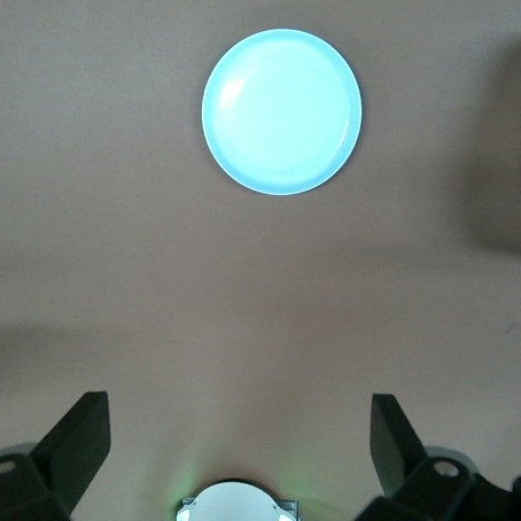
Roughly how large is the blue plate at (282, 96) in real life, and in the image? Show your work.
Real size ≈ 18.6 cm
Edge pixels: (281, 29), (281, 194)
Size in pixels = 194 - 29 = 165 px
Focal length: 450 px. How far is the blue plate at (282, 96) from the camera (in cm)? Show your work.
Distance = focal length * real size / size in pixels = 450 * 18.6 / 165 = 50.7 cm
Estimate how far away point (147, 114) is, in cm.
54.4
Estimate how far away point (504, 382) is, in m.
0.617
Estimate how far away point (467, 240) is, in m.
0.563
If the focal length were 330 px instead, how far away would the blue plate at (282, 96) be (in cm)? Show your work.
Distance = focal length * real size / size in pixels = 330 * 18.6 / 165 = 37.2 cm
